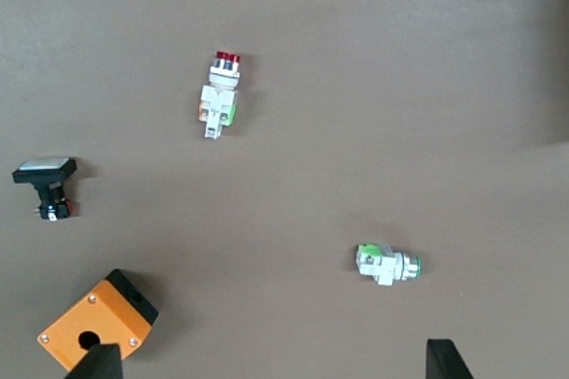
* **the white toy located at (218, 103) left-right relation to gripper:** Left.
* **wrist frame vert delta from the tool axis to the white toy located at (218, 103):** 86 mm up.
